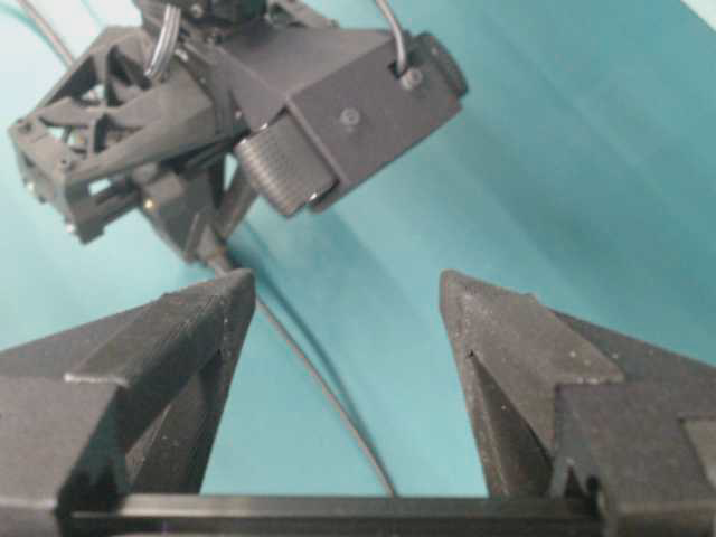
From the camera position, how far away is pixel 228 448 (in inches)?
14.44

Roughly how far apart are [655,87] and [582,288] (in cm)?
17.6

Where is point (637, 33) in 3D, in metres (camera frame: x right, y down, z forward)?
(0.207, -0.180, 0.531)

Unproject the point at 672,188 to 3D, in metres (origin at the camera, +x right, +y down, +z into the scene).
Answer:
(0.212, -0.060, 0.482)

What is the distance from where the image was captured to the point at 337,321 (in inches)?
15.91

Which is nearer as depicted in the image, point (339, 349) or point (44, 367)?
point (44, 367)

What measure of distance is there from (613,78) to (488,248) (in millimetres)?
173

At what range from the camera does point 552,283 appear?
437 mm

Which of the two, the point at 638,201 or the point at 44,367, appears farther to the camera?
the point at 638,201

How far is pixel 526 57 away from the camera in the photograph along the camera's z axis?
50.0 centimetres

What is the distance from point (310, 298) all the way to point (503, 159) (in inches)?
6.26

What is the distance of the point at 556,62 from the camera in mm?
504

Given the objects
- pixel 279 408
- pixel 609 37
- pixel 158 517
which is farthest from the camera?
pixel 609 37

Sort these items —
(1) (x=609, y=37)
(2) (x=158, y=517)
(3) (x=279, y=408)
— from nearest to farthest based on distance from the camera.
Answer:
(2) (x=158, y=517)
(3) (x=279, y=408)
(1) (x=609, y=37)

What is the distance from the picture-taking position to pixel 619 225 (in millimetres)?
462

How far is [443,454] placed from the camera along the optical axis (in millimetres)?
388

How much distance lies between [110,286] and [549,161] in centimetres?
28.1

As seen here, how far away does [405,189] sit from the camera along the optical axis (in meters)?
0.443

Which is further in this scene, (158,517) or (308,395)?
(308,395)

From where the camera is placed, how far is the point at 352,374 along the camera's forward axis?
1.295ft

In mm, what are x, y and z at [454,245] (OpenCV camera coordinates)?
(61, -20, 436)

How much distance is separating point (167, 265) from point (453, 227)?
16.9 cm

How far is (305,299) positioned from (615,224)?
206mm
